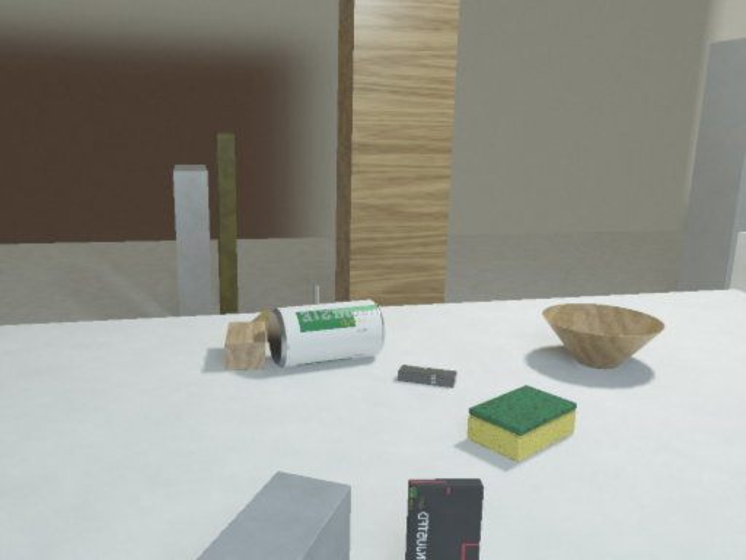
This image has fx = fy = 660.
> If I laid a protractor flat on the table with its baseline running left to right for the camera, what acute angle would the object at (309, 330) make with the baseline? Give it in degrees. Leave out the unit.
24
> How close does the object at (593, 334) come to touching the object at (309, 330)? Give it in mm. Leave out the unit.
185
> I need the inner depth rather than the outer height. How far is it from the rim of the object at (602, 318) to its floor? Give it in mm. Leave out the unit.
51
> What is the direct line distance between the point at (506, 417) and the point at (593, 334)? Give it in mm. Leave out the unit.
207
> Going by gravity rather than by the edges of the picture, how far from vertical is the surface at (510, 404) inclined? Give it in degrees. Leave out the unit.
90
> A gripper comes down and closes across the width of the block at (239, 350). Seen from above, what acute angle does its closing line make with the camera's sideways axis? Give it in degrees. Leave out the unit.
9
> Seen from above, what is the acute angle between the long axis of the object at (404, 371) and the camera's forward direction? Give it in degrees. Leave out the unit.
75
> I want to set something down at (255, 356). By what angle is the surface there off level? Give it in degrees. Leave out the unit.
90
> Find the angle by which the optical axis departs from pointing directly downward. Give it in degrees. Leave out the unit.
77
